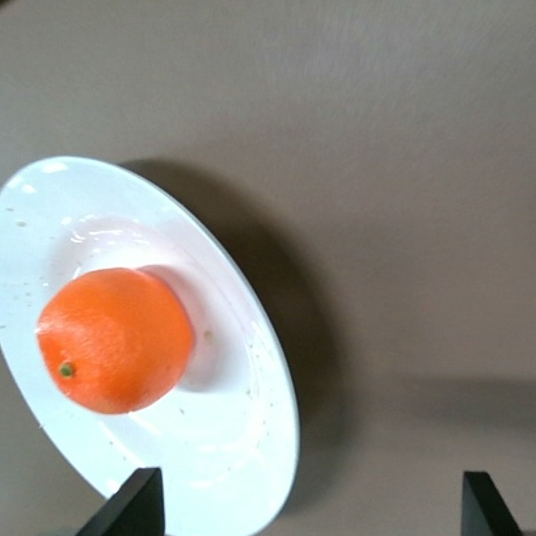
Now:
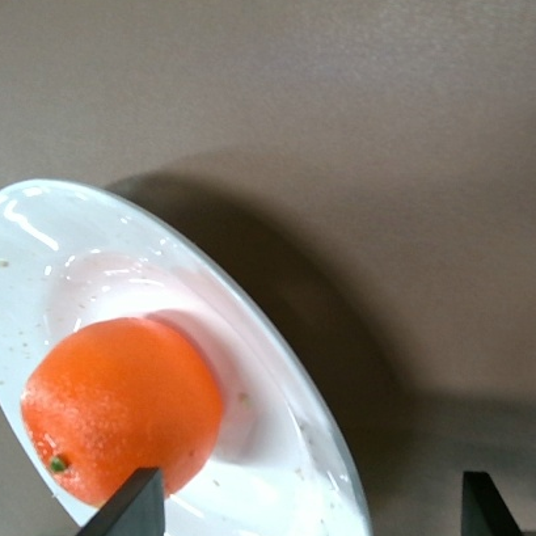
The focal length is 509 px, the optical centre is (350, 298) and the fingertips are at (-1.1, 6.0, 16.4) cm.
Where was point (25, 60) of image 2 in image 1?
[50, 68]
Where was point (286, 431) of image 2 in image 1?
[241, 361]
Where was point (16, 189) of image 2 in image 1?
[44, 163]
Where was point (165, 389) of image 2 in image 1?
[151, 319]
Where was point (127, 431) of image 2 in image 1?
[122, 346]
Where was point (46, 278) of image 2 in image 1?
[55, 237]
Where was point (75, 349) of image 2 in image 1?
[84, 284]
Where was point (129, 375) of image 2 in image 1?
[125, 305]
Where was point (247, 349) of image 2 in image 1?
[217, 295]
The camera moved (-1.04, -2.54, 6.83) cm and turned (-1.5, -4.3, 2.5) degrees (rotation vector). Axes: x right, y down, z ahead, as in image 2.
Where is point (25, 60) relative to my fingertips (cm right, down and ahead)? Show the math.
In image 1: (50, 68)
Lens distortion: small
Without the rotation = (50, 68) rotated by (1.5, 4.3, -2.5) degrees = (87, 74)
Disparity in x = 87 - 25 = 62 px
Pixels from centre = 87 - 350 = -263 px
Depth = (focal length * move right - pixels from centre * move ahead) / disparity = (509 * (-1.04) - (-263) * 6.83) / 62 = (-529.36 - (-1796.29)) / 62 = 1266.93 / 62 = 20.4 cm
Right of the camera ≈ -13.2 cm
Down from the camera ≈ -9.7 cm
Offset = (right, down, depth) - fingertips = (-13.2, -9.7, 20.4) - (-1.1, 6.0, 16.4) = (-12.1, -15.7, 4.0) cm
Between the fingers? no
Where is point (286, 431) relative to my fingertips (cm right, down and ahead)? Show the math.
In image 1: (241, 361)
Lens distortion: small
Without the rotation = (241, 361) rotated by (1.5, 4.3, -2.5) degrees = (283, 351)
Disparity in y = 351 - 431 = -80 px
Pixels from centre = 351 - 298 = 53 px
Depth = (focal length * move down - pixels from centre * move ahead) / disparity = (509 * (-2.54) - 53 * 6.83) / (-80) = (-1292.86 - 361.99) / (-80) = -1654.85 / (-80) = 20.7 cm
Right of the camera = (x - centre x) * depth / focal length = (286 - 350) * 20.7 / 509 = -2.6 cm
Down from the camera = (y - centre y) * depth / focal length = (431 - 298) * 20.7 / 509 = 5.4 cm
Offset = (right, down, depth) - fingertips = (-2.6, 5.4, 20.7) - (-1.1, 6.0, 16.4) = (-1.5, -0.6, 4.3) cm
Between the fingers? no
